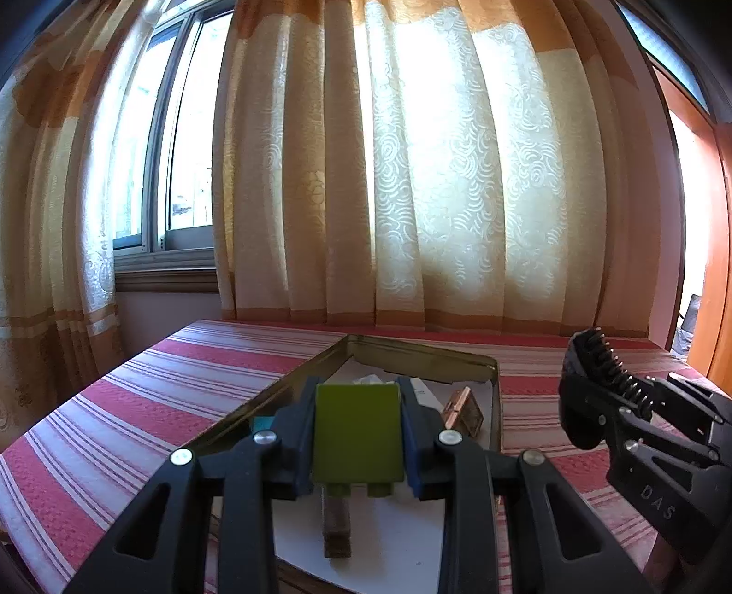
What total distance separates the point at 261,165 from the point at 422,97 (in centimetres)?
33.1

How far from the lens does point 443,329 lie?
1.762 feet

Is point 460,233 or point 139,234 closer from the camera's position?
point 460,233

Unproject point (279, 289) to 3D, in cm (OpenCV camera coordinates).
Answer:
(-16.7, -1.5, 52.7)

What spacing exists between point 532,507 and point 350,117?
52.5cm

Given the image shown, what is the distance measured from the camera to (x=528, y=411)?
27.2 cm

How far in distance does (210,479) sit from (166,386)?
318mm

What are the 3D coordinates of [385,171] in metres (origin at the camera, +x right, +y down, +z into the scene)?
(0.033, -0.209, 0.437)

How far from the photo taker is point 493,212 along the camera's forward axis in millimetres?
444

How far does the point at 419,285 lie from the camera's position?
0.502 meters

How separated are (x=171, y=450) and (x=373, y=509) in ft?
0.618

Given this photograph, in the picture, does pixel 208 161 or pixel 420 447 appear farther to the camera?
pixel 208 161

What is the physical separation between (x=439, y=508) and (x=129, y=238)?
1.016 meters

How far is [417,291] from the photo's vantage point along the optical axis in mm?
504

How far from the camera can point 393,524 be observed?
0.143 meters

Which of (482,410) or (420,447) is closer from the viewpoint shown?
(420,447)

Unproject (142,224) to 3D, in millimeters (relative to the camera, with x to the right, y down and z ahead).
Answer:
(-664, -232, 626)

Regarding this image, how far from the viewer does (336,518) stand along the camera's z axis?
0.124m

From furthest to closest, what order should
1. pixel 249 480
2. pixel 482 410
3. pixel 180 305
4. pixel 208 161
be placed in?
1. pixel 208 161
2. pixel 180 305
3. pixel 482 410
4. pixel 249 480

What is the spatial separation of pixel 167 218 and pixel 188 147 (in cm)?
23.4

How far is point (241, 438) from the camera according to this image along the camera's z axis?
18.9cm

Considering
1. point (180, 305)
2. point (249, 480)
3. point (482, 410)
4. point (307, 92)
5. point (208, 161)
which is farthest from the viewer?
point (208, 161)

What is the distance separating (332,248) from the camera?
0.491m
